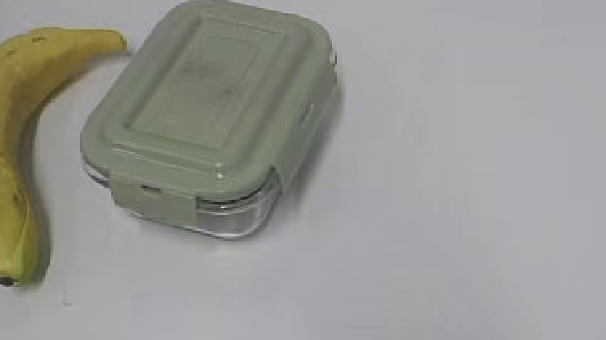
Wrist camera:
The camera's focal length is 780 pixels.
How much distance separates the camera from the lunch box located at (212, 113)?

About 40.1 cm.

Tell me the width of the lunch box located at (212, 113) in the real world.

Maybe 11.4 cm.

